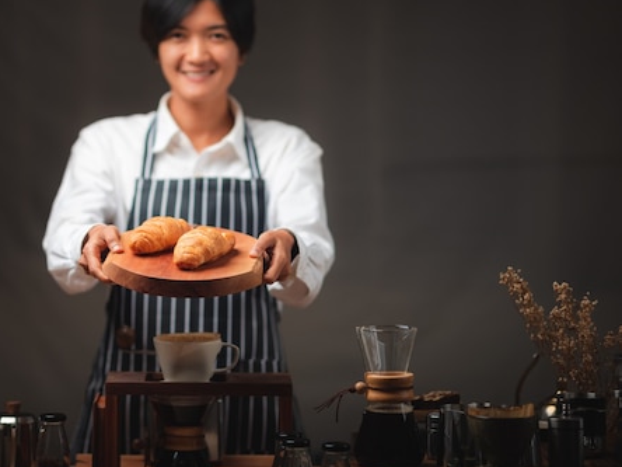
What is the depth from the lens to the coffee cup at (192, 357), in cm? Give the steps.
Edges: (155, 356), (240, 356)
True size parallel to the image plane ≈ 17.4 cm
Size in the image = 240 - 155 = 85 px
Focal length ≈ 1180 px
Depth = focal length * true size / size in the image = 1180 * 17.4 / 85 = 241.6 cm
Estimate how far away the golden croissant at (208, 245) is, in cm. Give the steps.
Edges: (172, 257), (234, 234)
True size parallel to the image plane ≈ 14.1 cm
Size in the image = sqrt((234 - 172)^2 + (257 - 234)^2) = 66 px
Depth = focal length * true size / size in the image = 1180 * 14.1 / 66 = 252.1 cm
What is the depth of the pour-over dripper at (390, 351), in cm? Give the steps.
Edges: (355, 330), (417, 330)
True size parallel to the image plane ≈ 12.5 cm
Size in the image = 417 - 355 = 62 px
Depth = focal length * true size / size in the image = 1180 * 12.5 / 62 = 237.9 cm
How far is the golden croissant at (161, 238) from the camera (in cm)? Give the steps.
Edges: (122, 244), (192, 225)
True size parallel to the image plane ≈ 16.1 cm
Size in the image = sqrt((192 - 122)^2 + (244 - 225)^2) = 73 px
Depth = focal length * true size / size in the image = 1180 * 16.1 / 73 = 260.2 cm
